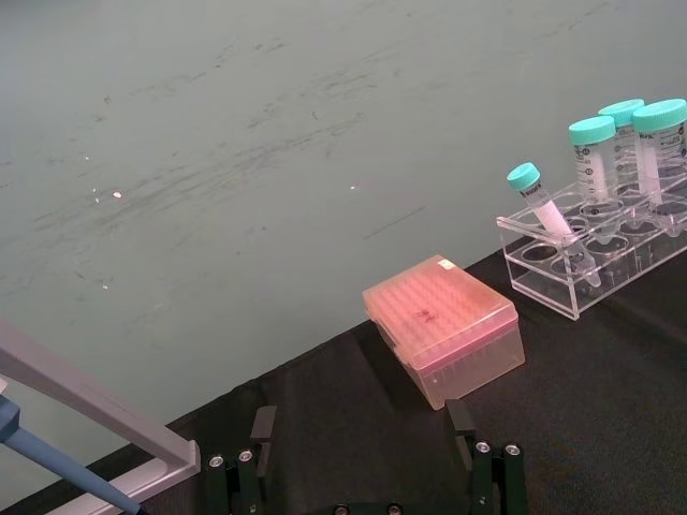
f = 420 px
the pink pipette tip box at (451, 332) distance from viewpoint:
0.30 m
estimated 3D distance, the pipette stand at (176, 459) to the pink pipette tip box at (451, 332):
0.24 m
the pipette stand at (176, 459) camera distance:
0.33 m
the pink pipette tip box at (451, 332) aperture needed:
0.09 m
